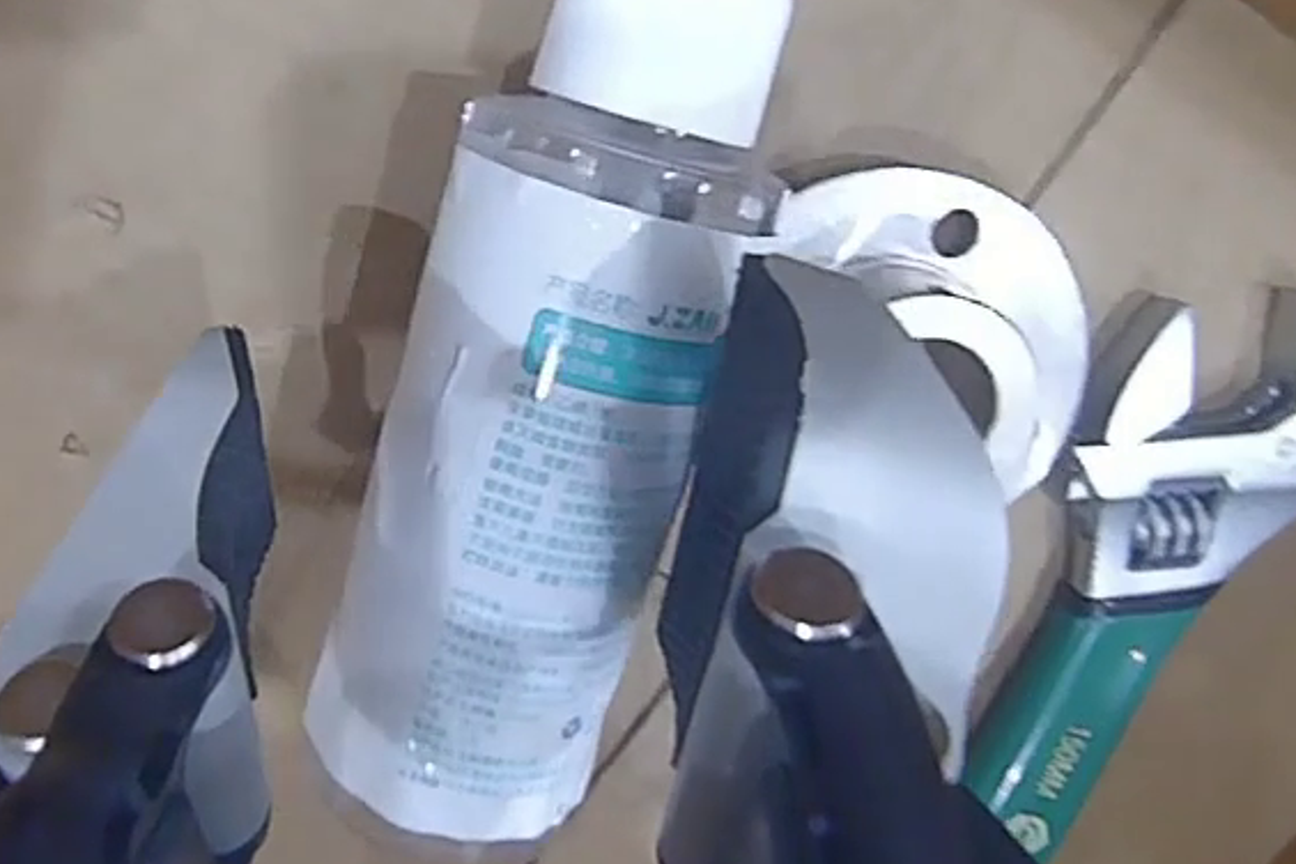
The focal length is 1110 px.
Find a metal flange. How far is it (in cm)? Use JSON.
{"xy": [998, 281], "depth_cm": 14.4}
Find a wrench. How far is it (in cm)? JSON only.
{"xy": [1179, 499], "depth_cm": 15.2}
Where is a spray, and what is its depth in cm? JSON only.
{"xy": [536, 513], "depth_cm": 12.6}
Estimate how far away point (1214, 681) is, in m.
0.175
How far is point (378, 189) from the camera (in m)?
0.150
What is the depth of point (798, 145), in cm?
14.9
